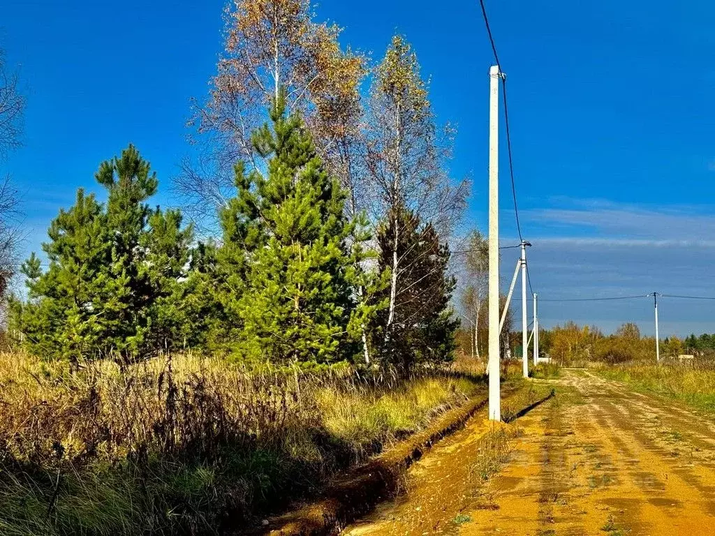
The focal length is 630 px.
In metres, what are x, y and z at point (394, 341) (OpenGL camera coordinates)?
(1.21, -2.40, -20.53)

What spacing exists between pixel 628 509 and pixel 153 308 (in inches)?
735

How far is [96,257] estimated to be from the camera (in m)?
20.4

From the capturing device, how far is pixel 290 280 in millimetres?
13461

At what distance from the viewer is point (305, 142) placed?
15.5 metres

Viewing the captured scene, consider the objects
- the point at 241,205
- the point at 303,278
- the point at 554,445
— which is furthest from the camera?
the point at 241,205

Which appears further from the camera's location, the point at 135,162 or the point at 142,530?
the point at 135,162

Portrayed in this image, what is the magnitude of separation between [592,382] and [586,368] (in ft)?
101

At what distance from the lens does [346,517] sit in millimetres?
6812

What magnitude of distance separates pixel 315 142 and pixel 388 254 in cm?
475

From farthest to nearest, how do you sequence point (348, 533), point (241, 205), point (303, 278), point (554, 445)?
point (241, 205)
point (303, 278)
point (554, 445)
point (348, 533)

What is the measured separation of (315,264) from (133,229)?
11.3m

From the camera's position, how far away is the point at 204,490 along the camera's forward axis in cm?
595

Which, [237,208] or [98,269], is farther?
[98,269]

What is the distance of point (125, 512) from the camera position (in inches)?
207

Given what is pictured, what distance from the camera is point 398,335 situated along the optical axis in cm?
2062

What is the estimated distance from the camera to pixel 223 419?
7.40 metres

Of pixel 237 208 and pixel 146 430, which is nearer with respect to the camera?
pixel 146 430

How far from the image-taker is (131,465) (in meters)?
6.02

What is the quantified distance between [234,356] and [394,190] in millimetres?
8661

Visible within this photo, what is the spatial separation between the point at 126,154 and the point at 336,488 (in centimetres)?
1905

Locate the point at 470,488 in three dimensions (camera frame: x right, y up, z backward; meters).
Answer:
(1.34, -2.63, -7.50)

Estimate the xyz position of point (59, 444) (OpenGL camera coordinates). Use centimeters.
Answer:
(-277, -164, -585)
